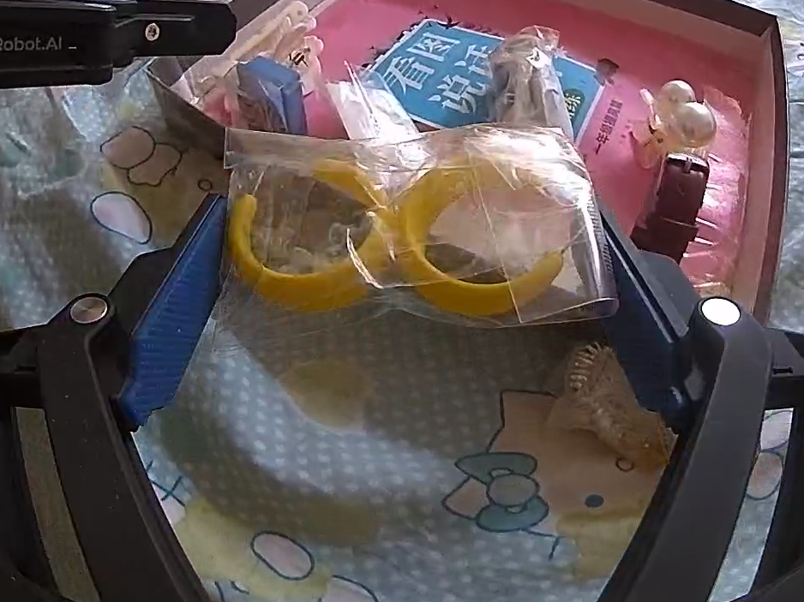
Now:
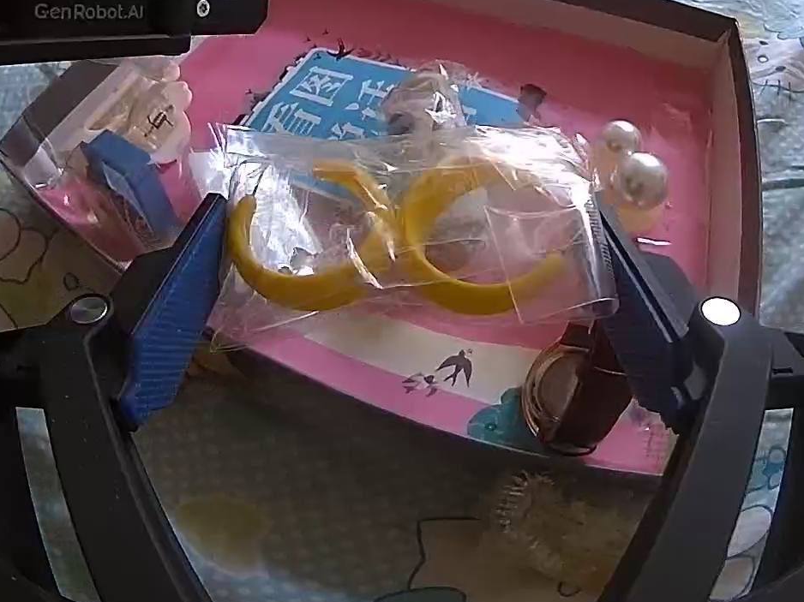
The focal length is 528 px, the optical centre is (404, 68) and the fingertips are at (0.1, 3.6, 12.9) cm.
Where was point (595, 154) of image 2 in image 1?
[657, 103]
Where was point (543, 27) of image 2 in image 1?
[617, 17]
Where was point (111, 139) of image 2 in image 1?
[266, 62]
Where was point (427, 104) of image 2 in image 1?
[528, 55]
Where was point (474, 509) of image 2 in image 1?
[547, 384]
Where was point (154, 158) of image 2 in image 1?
[301, 81]
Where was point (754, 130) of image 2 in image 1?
[787, 111]
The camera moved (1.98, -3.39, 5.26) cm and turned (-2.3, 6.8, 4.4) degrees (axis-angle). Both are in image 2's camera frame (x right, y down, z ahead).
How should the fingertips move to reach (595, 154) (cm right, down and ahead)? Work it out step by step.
Same point in image 1: (657, 103)
Lens distortion: noticeable, but triangulation still works here
Without the rotation = (657, 103) rotated by (2.3, -6.8, -4.4) degrees = (585, 64)
Parallax in y = 64 - 154 = -90 px
Pixels from centre = 64 - 68 = -4 px
Depth = (focal length × move down - pixels from centre × move ahead) / parallax = (528 × (-3.39) - (-4) × 5.26) / (-90) = (-1789.92 - (-21.04)) / (-90) = -1768.88 / (-90) = 19.7 cm
Right of the camera ≈ 7.6 cm
Down from the camera ≈ 3.4 cm
Offset = (right, down, depth) - fingertips = (7.6, 3.4, 19.7) - (0.1, 3.6, 12.9) = (7.5, -0.2, 6.8) cm
Between the fingers? no
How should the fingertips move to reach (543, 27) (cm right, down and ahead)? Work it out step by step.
Same point in image 1: (617, 17)
Lens distortion: too large to triangulate
Depth by eye ≈ 29.2 cm
Right of the camera ≈ 7.9 cm
Down from the camera ≈ -2.3 cm
Offset = (right, down, depth) - fingertips = (7.9, -2.3, 29.2) - (0.1, 3.6, 12.9) = (7.8, -5.9, 16.3) cm
Between the fingers? no
